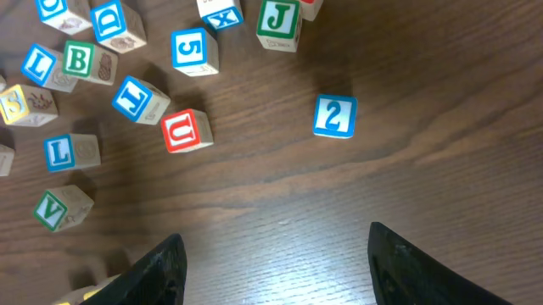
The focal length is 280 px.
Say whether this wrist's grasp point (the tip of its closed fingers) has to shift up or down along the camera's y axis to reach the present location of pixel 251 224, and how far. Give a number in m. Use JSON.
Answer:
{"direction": "down", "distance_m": 0.031}

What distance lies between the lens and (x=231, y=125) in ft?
0.822

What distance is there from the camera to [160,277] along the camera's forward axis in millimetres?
75

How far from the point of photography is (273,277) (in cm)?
24.5

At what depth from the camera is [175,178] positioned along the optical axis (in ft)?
0.853

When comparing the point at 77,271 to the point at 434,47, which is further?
the point at 77,271

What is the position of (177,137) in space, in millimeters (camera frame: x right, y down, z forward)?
(-75, -11, 226)

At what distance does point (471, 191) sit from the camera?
21.8 cm

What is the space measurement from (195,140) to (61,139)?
129 mm

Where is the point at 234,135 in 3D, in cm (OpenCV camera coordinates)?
(-3.1, -1.4, 25.0)

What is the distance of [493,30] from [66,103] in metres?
0.392

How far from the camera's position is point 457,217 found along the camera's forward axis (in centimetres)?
22.0

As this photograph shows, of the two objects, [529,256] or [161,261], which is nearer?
[161,261]

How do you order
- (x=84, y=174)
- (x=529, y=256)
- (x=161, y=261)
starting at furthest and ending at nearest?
(x=84, y=174) → (x=529, y=256) → (x=161, y=261)

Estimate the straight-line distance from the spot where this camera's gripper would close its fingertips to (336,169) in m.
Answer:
0.153

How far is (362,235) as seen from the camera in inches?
9.13

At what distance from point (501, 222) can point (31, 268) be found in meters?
0.446

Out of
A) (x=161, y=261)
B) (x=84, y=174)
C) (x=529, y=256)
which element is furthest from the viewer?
(x=84, y=174)

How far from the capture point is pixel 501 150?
0.214 m

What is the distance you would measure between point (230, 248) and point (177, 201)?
6.6cm

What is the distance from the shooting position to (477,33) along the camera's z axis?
8.51 inches

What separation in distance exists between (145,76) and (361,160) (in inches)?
8.44

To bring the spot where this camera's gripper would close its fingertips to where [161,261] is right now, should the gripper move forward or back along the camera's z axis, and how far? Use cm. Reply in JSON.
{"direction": "back", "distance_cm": 1.9}

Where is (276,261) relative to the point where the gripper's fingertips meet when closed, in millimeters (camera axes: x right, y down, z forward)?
(7, 64, 150)

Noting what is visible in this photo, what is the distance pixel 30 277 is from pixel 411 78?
42.3 cm

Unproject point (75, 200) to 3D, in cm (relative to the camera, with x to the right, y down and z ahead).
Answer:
(-18.4, 4.7, 26.0)

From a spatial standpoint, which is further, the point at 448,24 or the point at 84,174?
the point at 84,174
